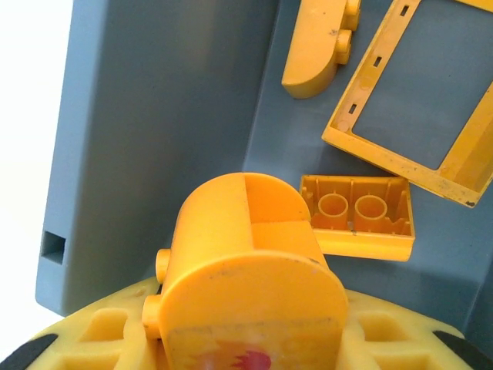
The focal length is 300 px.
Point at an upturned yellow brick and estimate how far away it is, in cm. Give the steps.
Position in the image: (358, 220)
Edges: (356, 256), (358, 177)
Apparent size = √((358 − 356)² + (256 − 177)²) = 79 px
Physical size ≈ 3.6 cm
Depth = focal length × physical size / apparent size = 300 × 3.6 / 79 = 13.7 cm
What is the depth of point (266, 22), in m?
0.15
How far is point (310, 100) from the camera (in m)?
0.16
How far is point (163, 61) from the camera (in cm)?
9.0
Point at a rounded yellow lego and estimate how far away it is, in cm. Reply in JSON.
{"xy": [246, 270], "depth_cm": 5.7}
